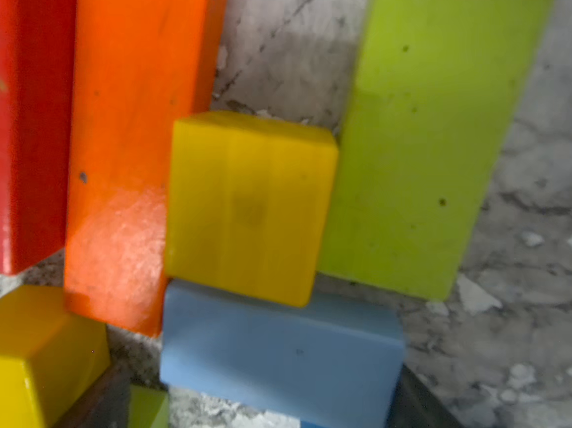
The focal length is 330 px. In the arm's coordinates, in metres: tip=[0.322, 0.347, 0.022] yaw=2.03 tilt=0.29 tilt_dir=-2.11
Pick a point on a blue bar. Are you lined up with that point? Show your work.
Blue bar: at (281, 359)
Going straight down, the gripper lands at: (258, 383)
Error right in the image ≈ 0.007 m
Error up in the image ≈ 0.013 m
Image right, in the arm's axes = (cos(yaw), sin(yaw)) = (cos(2.03), sin(2.03)) = (-0.443, 0.896)
Image up, in the arm's axes = (-sin(yaw), cos(yaw)) = (-0.896, -0.443)
Move = error right × image right + error up × image up = 0.007 × (-0.443, 0.896) + 0.013 × (-0.896, -0.443) = (-0.015, 0.001) m
Goal = tip + move = (0.322, 0.347) + (-0.015, 0.001) = (0.307, 0.348) m
Length of the move = √((-0.015)² + 0.001²) = 0.015 m
Lined up (within 0.02 m)? 0.015 < 0.02, so yes
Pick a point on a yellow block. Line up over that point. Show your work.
Yellow block: at (250, 204)
Going straight down, the gripper lands at: (258, 383)
Error right in the image ≈ 0.002 m
Error up in the image ≈ 0.055 m
Image right, in the arm's axes = (cos(yaw), sin(yaw)) = (cos(2.03), sin(2.03)) = (-0.443, 0.896)
Image up, in the arm's axes = (-sin(yaw), cos(yaw)) = (-0.896, -0.443)
Move = error right × image right + error up × image up = 0.002 × (-0.443, 0.896) + 0.055 × (-0.896, -0.443) = (-0.050, -0.023) m
Goal = tip + move = (0.322, 0.347) + (-0.050, -0.023) = (0.272, 0.324) m
Length of the move = √((-0.050)² + (-0.023)²) = 0.055 m
Lined up to begin with (within 0.02 m)? 0.055 ≥ 0.02, so no
